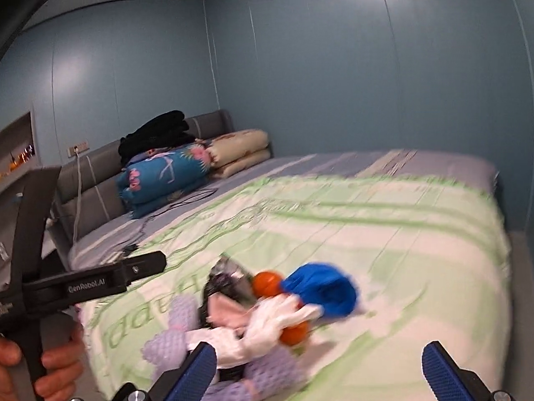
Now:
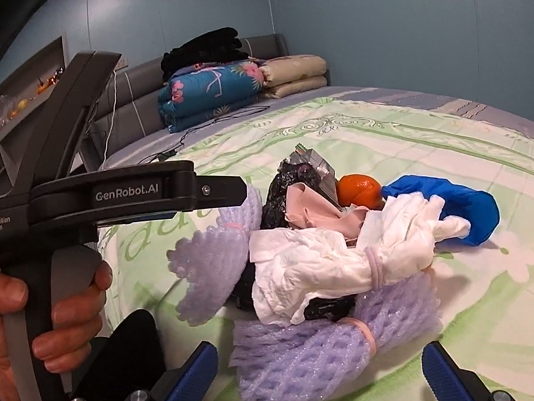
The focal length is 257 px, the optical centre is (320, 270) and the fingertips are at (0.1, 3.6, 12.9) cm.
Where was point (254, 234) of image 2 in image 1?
[189, 333]
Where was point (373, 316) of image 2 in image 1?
[253, 376]
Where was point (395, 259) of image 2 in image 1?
[251, 344]
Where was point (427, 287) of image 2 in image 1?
[287, 355]
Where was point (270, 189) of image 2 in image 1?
[203, 294]
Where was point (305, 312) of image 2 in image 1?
[220, 376]
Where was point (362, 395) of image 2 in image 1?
out of view
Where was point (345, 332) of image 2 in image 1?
[236, 386]
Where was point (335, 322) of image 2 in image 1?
[236, 381]
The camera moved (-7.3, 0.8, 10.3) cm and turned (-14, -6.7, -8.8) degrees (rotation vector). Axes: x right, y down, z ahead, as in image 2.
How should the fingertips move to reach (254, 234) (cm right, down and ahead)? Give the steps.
In image 1: (189, 333)
Lens distortion: too large to triangulate
Depth ≈ 16.6 cm
Right of the camera ≈ -4.4 cm
Down from the camera ≈ -2.4 cm
From the fingertips = (right, down, depth) − fingertips = (-4.4, -2.4, 16.6) − (0.1, 3.6, 12.9) = (-4.5, -6.0, 3.7) cm
Between the fingers? no
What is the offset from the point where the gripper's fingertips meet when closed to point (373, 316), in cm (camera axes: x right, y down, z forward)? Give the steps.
In image 1: (253, 376)
Lens distortion: too large to triangulate
Depth ≈ 13.3 cm
Right of the camera = (x − centre x) × depth ÷ focal length = (373 − 320) × 13.3 ÷ 257 = 2.7 cm
Down from the camera = (y − centre y) × depth ÷ focal length = (316 − 270) × 13.3 ÷ 257 = 2.4 cm
From the fingertips = (right, down, depth) − fingertips = (2.7, 2.4, 13.3) − (0.1, 3.6, 12.9) = (2.6, -1.2, 0.4) cm
Between the fingers? maybe
